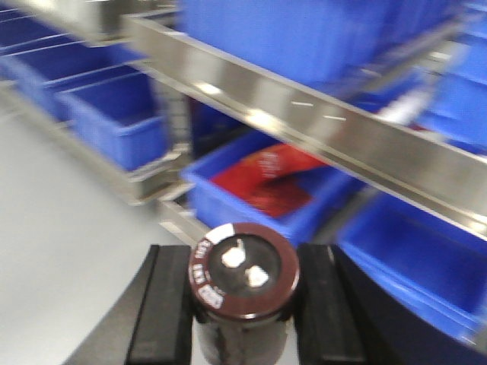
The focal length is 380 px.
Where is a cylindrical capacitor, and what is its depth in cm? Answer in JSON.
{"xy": [244, 266], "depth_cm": 11.0}
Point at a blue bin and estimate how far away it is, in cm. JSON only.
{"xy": [225, 208], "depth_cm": 101.2}
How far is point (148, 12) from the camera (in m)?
0.901
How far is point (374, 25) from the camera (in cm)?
61.2
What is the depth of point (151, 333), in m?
0.085
